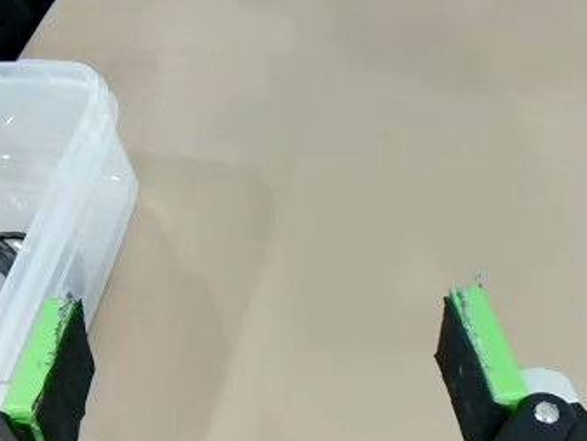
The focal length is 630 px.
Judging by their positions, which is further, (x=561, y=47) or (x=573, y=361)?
(x=561, y=47)

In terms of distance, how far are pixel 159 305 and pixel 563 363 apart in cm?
27.3

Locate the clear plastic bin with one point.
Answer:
[84,210]

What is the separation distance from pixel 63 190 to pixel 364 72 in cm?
26.6

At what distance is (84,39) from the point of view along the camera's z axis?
23.53 inches

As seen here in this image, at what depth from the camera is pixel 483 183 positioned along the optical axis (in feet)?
1.43

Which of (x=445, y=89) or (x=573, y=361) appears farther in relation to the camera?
(x=445, y=89)

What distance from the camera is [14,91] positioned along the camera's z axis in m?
0.43

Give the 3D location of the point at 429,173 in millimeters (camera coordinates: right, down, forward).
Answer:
(98, -33, 449)

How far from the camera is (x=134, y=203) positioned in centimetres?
48.3

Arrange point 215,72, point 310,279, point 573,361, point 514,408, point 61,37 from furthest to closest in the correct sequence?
1. point 61,37
2. point 215,72
3. point 310,279
4. point 573,361
5. point 514,408

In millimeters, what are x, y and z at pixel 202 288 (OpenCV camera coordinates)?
(-63, 48, 437)

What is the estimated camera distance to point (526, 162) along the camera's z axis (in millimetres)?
437

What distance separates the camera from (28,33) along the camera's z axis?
763 millimetres

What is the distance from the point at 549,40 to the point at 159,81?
0.34 meters

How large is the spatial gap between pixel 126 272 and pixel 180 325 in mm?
63

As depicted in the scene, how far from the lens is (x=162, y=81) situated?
0.55 meters

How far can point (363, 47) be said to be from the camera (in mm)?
521
